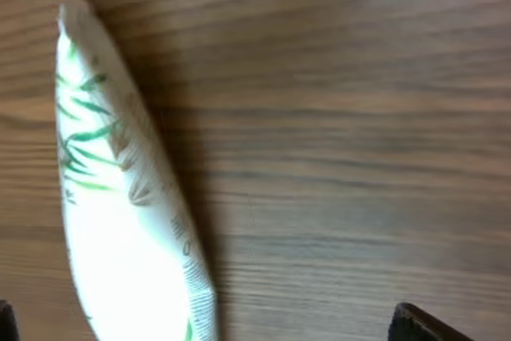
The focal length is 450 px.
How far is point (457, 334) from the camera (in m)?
0.078
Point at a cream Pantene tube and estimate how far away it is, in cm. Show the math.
Position in the image: (145, 292)
Opposite edges: (66, 231), (181, 196)
Size in the image = sqrt((181 - 66)**2 + (231 - 196)**2) = 120 px
Physical size ~ 4.9 cm
Depth = focal length * physical size / size in the image = 450 * 4.9 / 120 = 18.4 cm
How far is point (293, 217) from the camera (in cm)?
21.3
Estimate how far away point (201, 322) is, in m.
0.197
